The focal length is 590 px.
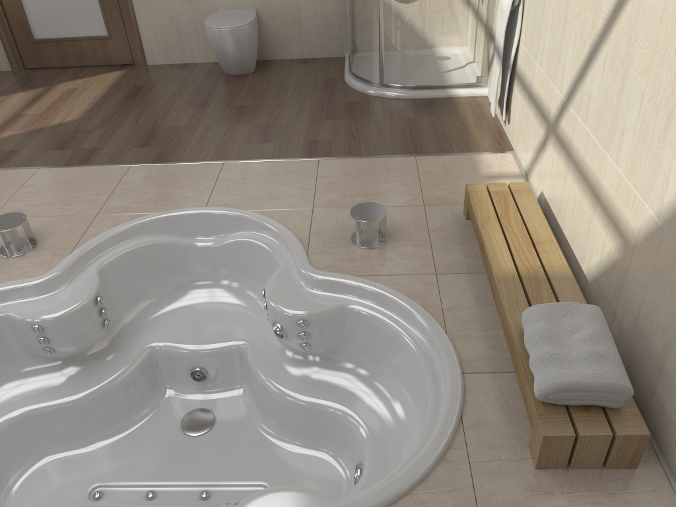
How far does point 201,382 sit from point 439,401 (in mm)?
1233

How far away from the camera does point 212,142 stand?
10.8 feet

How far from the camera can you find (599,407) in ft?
4.93

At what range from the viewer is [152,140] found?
11.0 feet

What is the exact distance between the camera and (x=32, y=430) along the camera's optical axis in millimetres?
2322

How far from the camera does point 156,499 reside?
7.31 feet

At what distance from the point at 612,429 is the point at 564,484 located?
0.61 feet

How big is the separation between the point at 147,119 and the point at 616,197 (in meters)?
2.80

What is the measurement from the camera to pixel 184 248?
106 inches

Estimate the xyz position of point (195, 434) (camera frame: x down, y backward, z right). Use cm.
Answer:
(75, -244, -60)

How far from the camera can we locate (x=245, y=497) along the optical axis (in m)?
2.22

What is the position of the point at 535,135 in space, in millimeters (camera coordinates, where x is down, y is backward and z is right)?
(-532, -2628, 887)

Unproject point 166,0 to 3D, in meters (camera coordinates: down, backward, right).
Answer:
(-1.82, -4.23, -1.24)

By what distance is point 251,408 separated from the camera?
2.53 metres

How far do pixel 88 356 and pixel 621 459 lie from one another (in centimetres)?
201

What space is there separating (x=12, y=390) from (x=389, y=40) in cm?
272

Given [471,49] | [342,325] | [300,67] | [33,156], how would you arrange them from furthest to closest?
[300,67]
[471,49]
[33,156]
[342,325]

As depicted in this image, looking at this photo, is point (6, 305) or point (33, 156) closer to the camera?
point (6, 305)

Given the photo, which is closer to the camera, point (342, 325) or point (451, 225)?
point (342, 325)

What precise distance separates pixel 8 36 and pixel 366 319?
12.8 feet

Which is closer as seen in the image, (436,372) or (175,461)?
(436,372)

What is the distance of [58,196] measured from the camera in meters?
2.86

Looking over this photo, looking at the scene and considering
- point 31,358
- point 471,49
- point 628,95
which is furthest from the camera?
point 471,49
